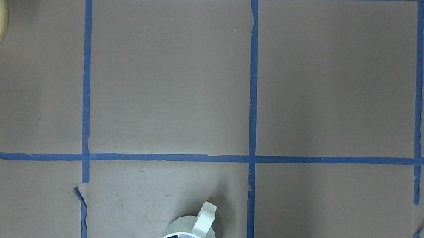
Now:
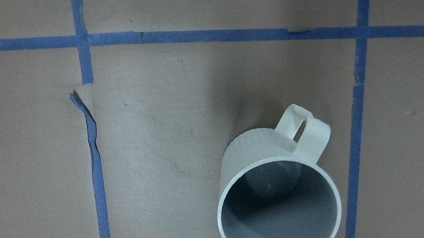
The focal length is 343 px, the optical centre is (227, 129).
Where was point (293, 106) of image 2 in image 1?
[205, 202]
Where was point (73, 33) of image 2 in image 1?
[80, 152]
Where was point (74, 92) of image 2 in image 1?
[76, 187]
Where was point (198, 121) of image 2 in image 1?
[151, 209]
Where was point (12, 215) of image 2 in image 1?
out of view
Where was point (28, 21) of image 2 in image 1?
[55, 144]
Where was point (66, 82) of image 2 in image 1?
[72, 181]
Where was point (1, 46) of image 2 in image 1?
[37, 158]
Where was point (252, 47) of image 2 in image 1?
[186, 165]
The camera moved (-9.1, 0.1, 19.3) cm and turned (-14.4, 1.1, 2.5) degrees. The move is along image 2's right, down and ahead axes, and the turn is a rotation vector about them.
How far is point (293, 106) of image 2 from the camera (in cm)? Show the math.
In image 1: (205, 202)
Lens distortion: small
Without the rotation = (205, 202) rotated by (14.4, -1.1, -2.5) degrees = (200, 116)
Parallax in x = 200 - 293 = -93 px
Pixels from centre = 200 - 227 = -27 px
Depth = (focal length * move right - pixels from centre * move ahead) / parallax = (343 * (-9.1) - (-27) * 19.3) / (-93) = (-3121.3 - (-521.1)) / (-93) = -2600.2 / (-93) = 28.0 cm
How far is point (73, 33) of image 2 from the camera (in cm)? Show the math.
In image 1: (80, 152)
Lens distortion: small
Without the rotation = (80, 152) rotated by (14.4, -1.1, -2.5) degrees = (69, 72)
Parallax in y = 72 - 33 = 39 px
Pixels from centre = 72 - 129 = -57 px
Depth = (focal length * move down - pixels from centre * move ahead) / parallax = (343 * 0.1 - (-57) * 19.3) / 39 = (34.3 - (-1100.1)) / 39 = 1134.4 / 39 = 29.1 cm
